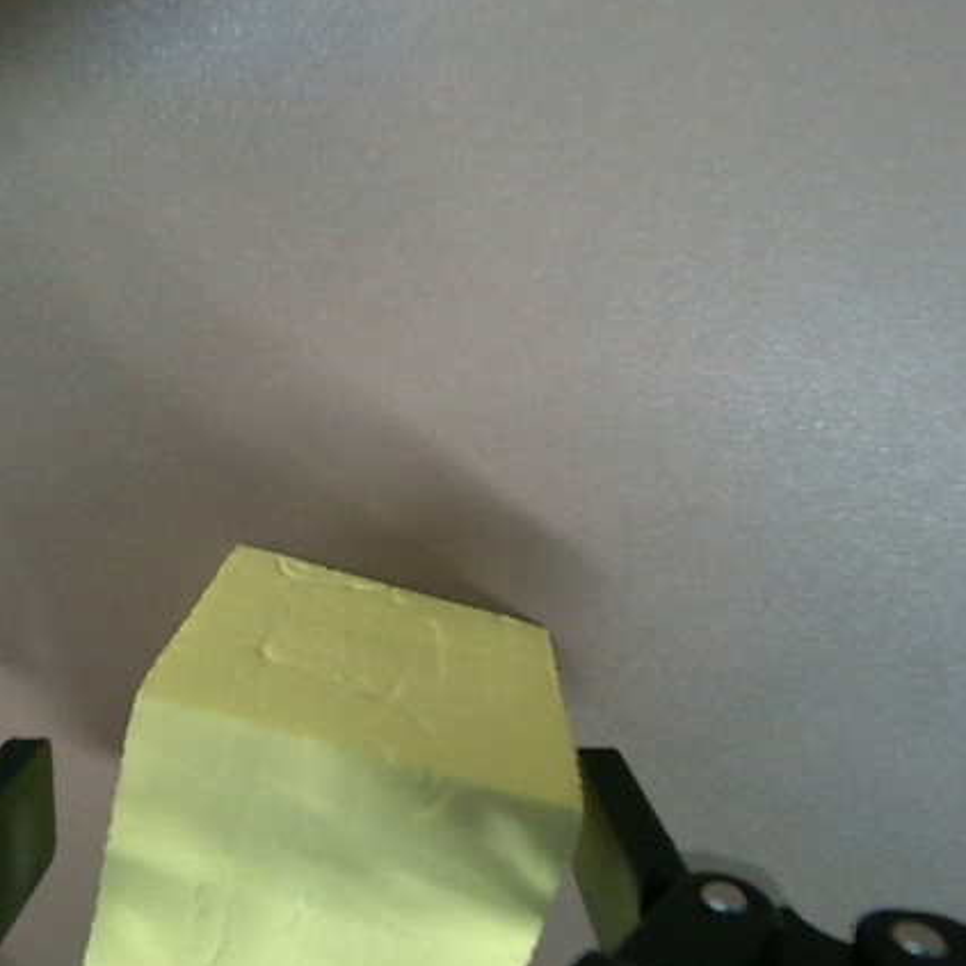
**Sideways move to line up with the yellow block seen at column 350, row 795, please. (Unit: mm)**
Approximately 8 millimetres right.

**Distance of the yellow block seen at column 350, row 795 from the lens in mm?**
The yellow block seen at column 350, row 795 sits about 120 millimetres away.

